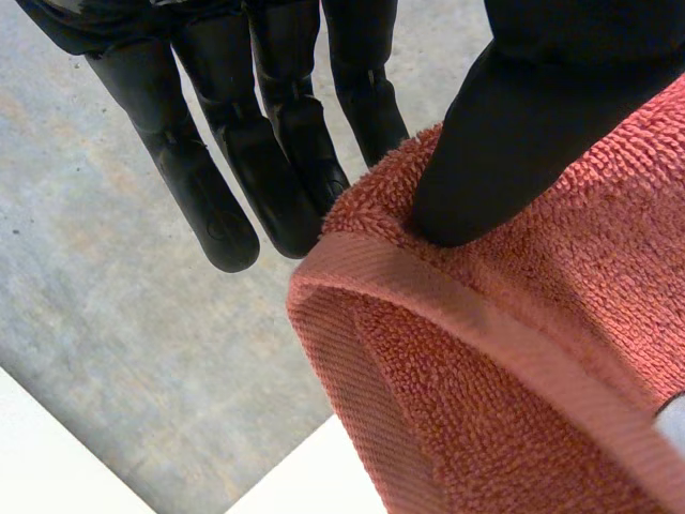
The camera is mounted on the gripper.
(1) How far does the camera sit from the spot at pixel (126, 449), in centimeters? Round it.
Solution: about 57cm
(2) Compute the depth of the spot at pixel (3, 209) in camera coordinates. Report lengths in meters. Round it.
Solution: about 0.52m
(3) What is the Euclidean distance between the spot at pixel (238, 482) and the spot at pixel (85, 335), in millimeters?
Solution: about 296mm
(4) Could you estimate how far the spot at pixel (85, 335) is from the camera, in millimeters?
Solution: about 552mm
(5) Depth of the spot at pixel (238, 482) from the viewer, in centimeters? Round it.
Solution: about 60cm
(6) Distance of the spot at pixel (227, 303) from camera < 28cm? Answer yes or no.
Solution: no
